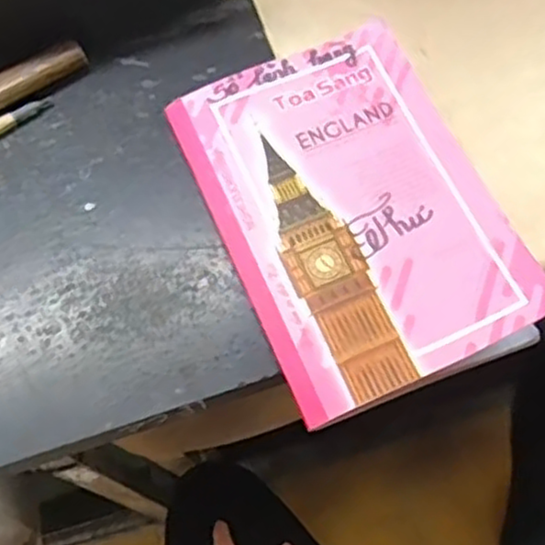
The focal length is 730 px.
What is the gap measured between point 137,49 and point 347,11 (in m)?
0.17

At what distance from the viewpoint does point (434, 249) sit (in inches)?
18.21

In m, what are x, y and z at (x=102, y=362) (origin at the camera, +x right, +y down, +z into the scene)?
(-0.107, 0.057, 0.462)

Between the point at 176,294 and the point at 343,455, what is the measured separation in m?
0.69

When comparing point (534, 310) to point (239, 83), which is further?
point (239, 83)

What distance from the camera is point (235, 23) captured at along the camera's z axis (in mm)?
570

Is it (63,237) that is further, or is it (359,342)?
(63,237)

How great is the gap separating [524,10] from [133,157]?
0.33m

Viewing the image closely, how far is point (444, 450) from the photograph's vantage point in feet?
3.57

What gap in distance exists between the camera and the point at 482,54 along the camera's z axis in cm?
58.9

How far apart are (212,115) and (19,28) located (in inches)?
6.59

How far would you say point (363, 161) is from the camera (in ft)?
1.62

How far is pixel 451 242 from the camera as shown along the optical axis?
46.2cm

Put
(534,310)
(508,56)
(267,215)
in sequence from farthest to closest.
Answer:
(508,56) → (267,215) → (534,310)

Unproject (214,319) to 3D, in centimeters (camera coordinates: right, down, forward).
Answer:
(-3.7, 3.1, 47.4)

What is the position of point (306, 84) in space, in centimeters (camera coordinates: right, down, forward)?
(2.4, -12.9, 51.9)

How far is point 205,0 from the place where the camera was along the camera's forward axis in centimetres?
57.3

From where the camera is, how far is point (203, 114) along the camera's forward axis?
0.52 meters

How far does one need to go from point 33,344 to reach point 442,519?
2.657ft

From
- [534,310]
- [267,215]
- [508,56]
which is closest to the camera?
[534,310]

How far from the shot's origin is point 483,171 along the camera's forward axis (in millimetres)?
556

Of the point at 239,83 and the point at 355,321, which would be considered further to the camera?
the point at 239,83

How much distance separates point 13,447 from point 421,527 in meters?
0.80
